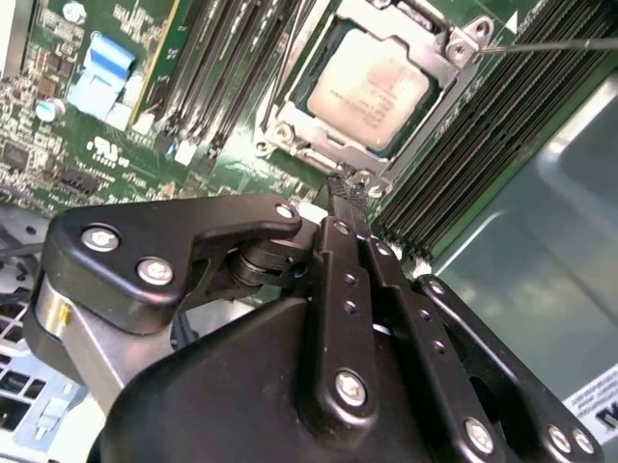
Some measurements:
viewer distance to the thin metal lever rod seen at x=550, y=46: 16 cm.
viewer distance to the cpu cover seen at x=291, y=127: 18 cm.
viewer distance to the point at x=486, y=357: 10 cm.
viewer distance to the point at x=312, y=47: 16 cm.
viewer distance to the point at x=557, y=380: 13 cm.
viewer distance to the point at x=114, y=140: 18 cm.
